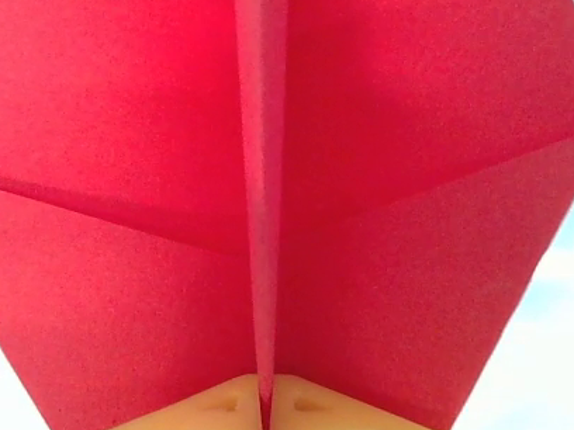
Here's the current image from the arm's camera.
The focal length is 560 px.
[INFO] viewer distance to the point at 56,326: 0.094 meters
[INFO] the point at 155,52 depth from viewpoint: 0.089 meters
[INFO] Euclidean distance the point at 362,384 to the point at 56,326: 0.054 meters
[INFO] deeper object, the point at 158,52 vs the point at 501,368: The point at 501,368
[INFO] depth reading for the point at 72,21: 0.088 meters
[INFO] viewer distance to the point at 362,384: 0.099 meters
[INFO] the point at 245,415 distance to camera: 0.075 meters
